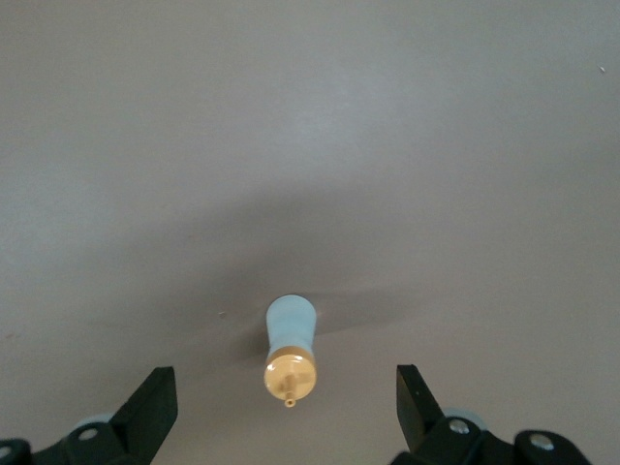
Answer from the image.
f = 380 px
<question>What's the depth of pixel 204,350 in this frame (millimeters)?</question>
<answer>543 mm</answer>
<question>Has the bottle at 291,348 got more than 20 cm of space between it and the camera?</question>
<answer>yes</answer>
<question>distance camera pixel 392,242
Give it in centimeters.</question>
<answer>52.5 cm</answer>
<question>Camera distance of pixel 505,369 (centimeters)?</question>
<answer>57.2 cm</answer>
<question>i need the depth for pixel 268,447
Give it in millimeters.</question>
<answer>580 mm</answer>
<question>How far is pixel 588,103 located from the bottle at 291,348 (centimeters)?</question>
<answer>50.4 cm</answer>
